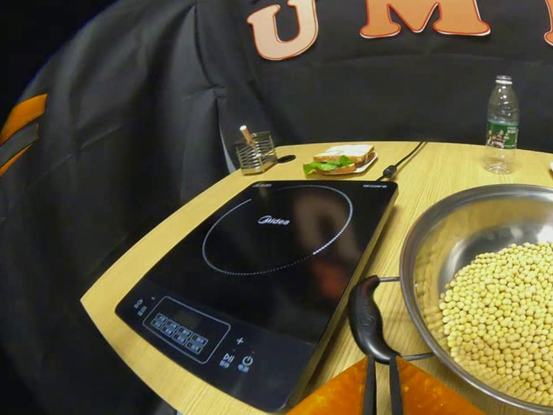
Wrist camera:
Q1. Looking at this photo, what's the depth of the spot at (x=278, y=97)? Reply in plain English.
A1. The z-distance from the camera to the spot at (x=278, y=97) is 0.865 m.

Q2. Is the distance from the camera to the spot at (x=479, y=273) smaller than the distance from the camera to the spot at (x=307, y=74)? True or false?
A2. true

Q3. Is the spot at (x=430, y=187) farther from the camera than the spot at (x=180, y=337), or is it the other way around? Reply in plain English.
A3. Out of the spot at (x=430, y=187) and the spot at (x=180, y=337), the one further from the camera is the spot at (x=430, y=187).

Q4. Depth of the spot at (x=238, y=313) from the viewer? Reply in plain English.
A4. From where the picture was taken, the spot at (x=238, y=313) is about 0.217 m away.

Q5. how far between the spot at (x=479, y=273) and the spot at (x=180, y=337)
Reply in plain English.
A5. Measured point to point, the spot at (x=479, y=273) and the spot at (x=180, y=337) are 0.290 m apart.

